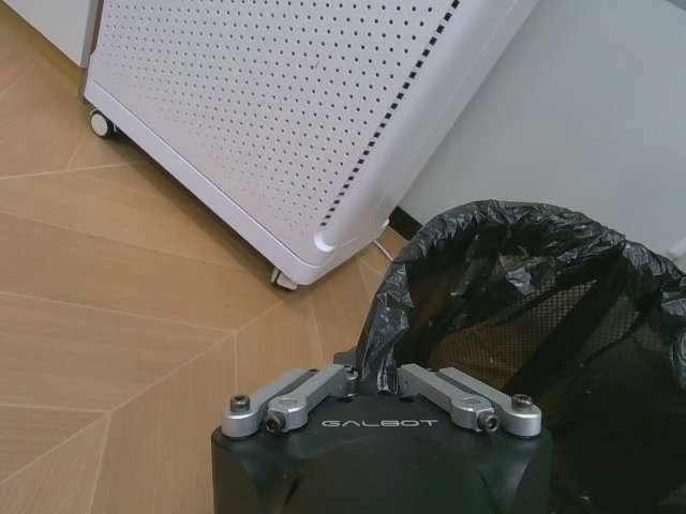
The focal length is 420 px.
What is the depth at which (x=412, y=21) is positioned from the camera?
478 mm

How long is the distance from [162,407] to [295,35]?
489 mm

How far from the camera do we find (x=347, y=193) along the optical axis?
595mm

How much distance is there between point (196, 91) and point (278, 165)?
0.18 m

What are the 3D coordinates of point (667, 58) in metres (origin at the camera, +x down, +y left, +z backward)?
(-0.384, -0.601, -0.782)

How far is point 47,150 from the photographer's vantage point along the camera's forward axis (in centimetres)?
70.2

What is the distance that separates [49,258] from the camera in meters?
0.55

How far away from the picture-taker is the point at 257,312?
2.199 ft

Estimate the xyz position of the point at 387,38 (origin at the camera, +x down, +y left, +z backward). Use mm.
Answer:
(-267, -50, -496)

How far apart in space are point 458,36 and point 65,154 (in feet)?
2.15

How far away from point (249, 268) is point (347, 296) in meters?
0.20

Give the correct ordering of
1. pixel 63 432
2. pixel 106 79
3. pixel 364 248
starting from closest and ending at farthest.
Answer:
pixel 63 432 → pixel 106 79 → pixel 364 248

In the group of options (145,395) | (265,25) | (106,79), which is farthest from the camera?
(106,79)

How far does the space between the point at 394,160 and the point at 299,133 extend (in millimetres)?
138

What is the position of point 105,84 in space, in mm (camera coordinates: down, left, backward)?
(-320, 426, -744)

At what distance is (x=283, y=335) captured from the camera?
2.168ft

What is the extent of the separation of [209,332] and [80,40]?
24.40 inches

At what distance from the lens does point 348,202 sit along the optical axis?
0.60 meters

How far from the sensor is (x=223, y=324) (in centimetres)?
61.8

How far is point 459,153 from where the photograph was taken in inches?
39.62

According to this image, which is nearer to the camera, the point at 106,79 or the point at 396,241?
the point at 106,79

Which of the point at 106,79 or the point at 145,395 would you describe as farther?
the point at 106,79

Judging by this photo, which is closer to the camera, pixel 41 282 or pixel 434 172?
pixel 41 282
